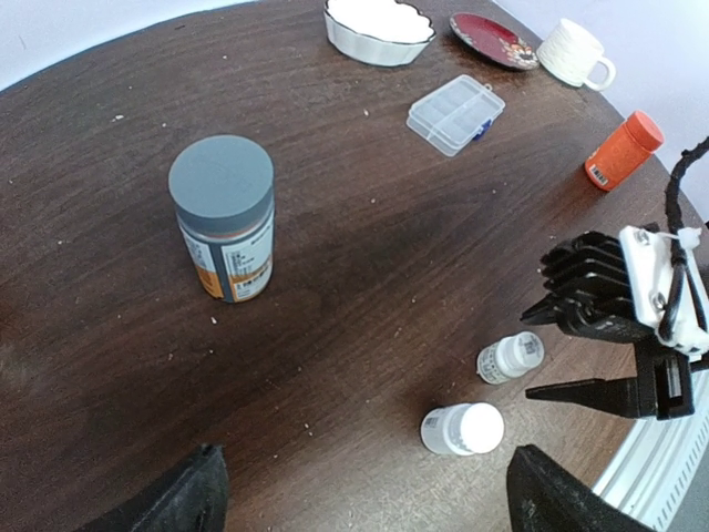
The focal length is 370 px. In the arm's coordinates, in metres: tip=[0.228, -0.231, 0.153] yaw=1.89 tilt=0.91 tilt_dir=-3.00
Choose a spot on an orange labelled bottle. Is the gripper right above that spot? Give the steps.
Orange labelled bottle: pixel (632, 144)
Going straight down, the gripper lands at: (317, 458)
Offset right in the image ≈ 0.327 m
Offset up in the image ≈ 0.297 m
Image right, in the arm's axes = (cos(yaw), sin(yaw)) = (cos(1.89), sin(1.89)) = (-0.314, 0.949)
Image up, in the arm's axes = (-sin(yaw), cos(yaw)) = (-0.949, -0.314)
Move = offset right × image right + offset up × image up = 0.327 × (-0.314, 0.949) + 0.297 × (-0.949, -0.314) = (-0.385, 0.217) m
New position = tip + move = (0.228, -0.231) + (-0.385, 0.217) = (-0.157, -0.014) m
Length of the move = √((-0.385)² + 0.217²) = 0.442 m
Lined up (within 0.02 m)? 0.442 ≥ 0.02, so no
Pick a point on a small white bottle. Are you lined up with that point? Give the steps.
Small white bottle: pixel (507, 359)
Going straight down, the gripper lands at: (317, 458)
Offset right in the image ≈ 0.121 m
Offset up in the image ≈ 0.062 m
Image right, in the arm's axes = (cos(yaw), sin(yaw)) = (cos(1.89), sin(1.89)) = (-0.314, 0.949)
Image up, in the arm's axes = (-sin(yaw), cos(yaw)) = (-0.949, -0.314)
Move = offset right × image right + offset up × image up = 0.121 × (-0.314, 0.949) + 0.062 × (-0.949, -0.314) = (-0.097, 0.095) m
New position = tip + move = (0.228, -0.231) + (-0.097, 0.095) = (0.131, -0.136) m
Length of the move = √((-0.097)² + 0.095²) = 0.136 m
Lined up (within 0.02 m)? 0.136 ≥ 0.02, so no
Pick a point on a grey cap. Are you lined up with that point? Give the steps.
Grey cap: pixel (219, 182)
Going straight down, the gripper lands at: (317, 458)
Offset right in the image ≈ -0.064 m
Offset up in the image ≈ 0.117 m
Image right, in the arm's axes = (cos(yaw), sin(yaw)) = (cos(1.89), sin(1.89)) = (-0.314, 0.949)
Image up, in the arm's axes = (-sin(yaw), cos(yaw)) = (-0.949, -0.314)
Move = offset right × image right + offset up × image up = -0.064 × (-0.314, 0.949) + 0.117 × (-0.949, -0.314) = (-0.091, -0.097) m
New position = tip + move = (0.228, -0.231) + (-0.091, -0.097) = (0.137, -0.328) m
Length of the move = √((-0.091)² + (-0.097)²) = 0.133 m
Lined up (within 0.02 m)? 0.133 ≥ 0.02, so no
